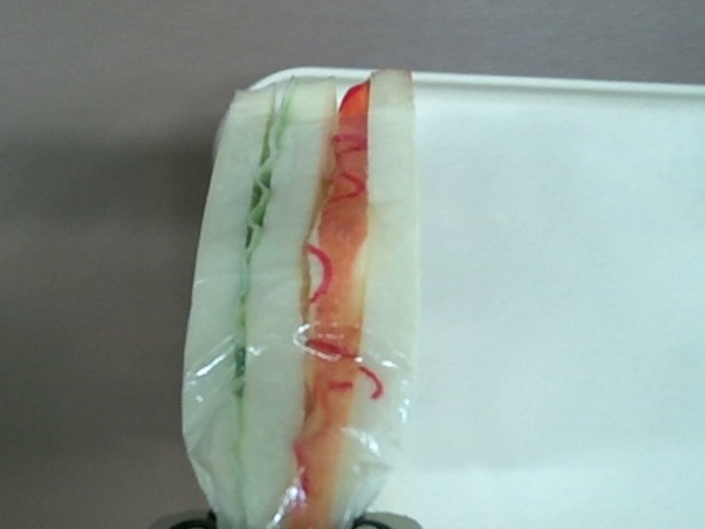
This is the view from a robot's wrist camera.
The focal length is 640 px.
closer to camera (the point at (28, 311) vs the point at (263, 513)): The point at (263, 513)
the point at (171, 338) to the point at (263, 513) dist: 16.8 centimetres
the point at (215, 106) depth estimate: 24.7 centimetres
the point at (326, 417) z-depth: 12.3 centimetres
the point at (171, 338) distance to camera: 27.1 centimetres
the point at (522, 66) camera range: 24.2 centimetres
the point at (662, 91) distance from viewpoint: 24.2 centimetres
